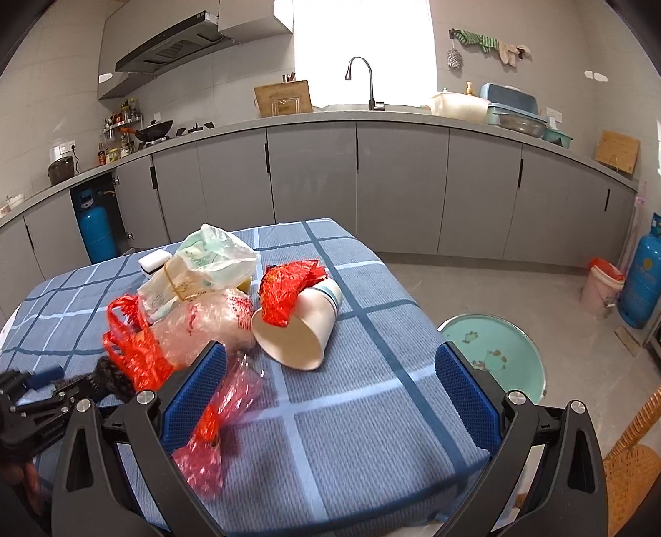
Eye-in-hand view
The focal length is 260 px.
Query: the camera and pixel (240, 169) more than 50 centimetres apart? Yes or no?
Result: yes
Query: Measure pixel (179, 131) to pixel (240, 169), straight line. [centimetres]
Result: approximately 65.8 centimetres
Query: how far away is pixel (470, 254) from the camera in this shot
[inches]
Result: approximately 48.6 inches
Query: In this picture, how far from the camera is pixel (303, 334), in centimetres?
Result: approximately 20.5 centimetres
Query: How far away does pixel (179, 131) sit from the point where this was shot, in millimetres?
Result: approximately 1294 millimetres
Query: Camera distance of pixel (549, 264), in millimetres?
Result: approximately 1152 millimetres
